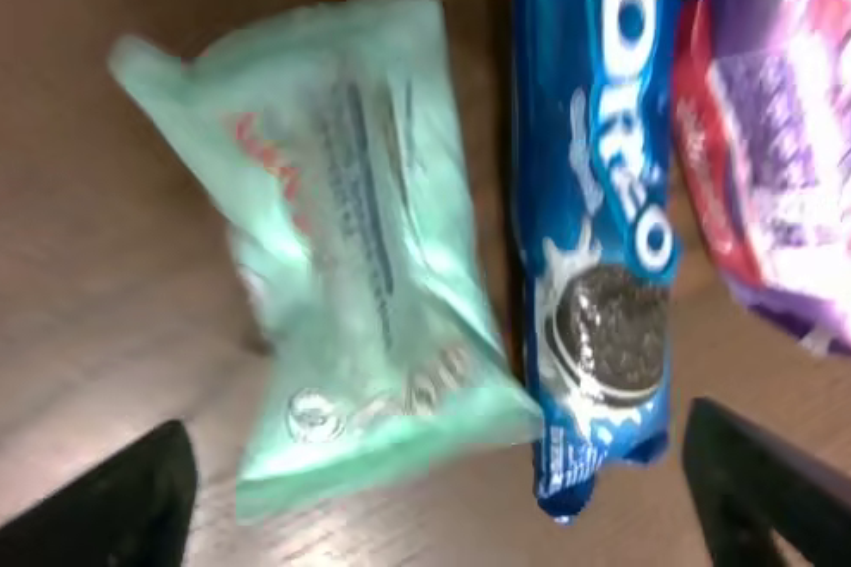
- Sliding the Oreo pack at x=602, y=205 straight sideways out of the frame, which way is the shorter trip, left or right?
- Right
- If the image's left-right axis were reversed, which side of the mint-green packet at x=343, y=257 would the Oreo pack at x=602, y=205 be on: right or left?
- Left
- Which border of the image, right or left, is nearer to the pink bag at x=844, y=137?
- Right
